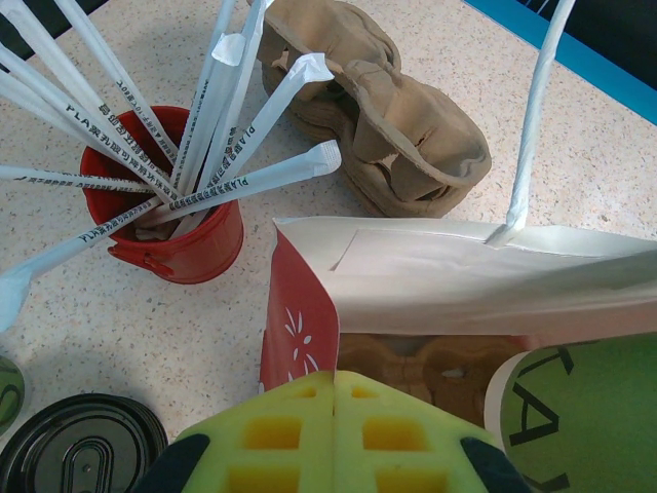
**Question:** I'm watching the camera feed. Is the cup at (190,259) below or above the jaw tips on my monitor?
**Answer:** Above

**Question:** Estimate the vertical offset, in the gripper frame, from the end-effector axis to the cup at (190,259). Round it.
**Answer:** 0.06 metres down

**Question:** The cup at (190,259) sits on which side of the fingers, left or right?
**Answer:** Left

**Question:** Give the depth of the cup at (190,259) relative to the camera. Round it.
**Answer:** 0.27 metres

